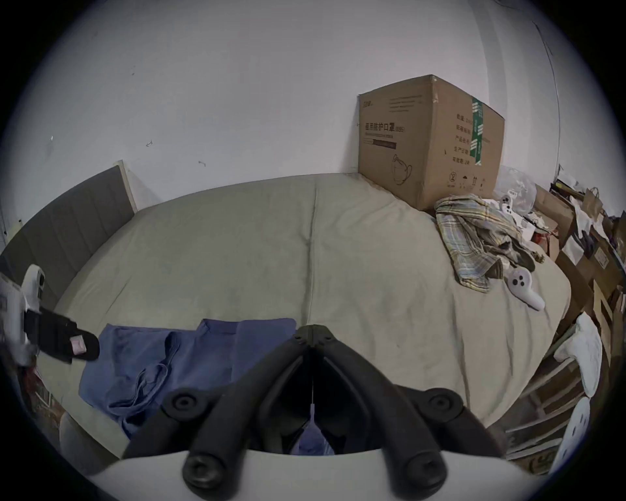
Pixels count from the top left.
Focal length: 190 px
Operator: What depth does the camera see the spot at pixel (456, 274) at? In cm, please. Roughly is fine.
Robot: 32
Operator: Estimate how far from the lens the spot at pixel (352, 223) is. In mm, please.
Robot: 501
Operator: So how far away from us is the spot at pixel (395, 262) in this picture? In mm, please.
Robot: 361
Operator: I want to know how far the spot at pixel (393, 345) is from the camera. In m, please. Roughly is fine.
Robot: 0.22
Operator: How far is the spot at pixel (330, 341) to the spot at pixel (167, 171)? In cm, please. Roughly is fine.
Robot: 125
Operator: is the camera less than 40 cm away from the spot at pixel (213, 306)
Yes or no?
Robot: Yes
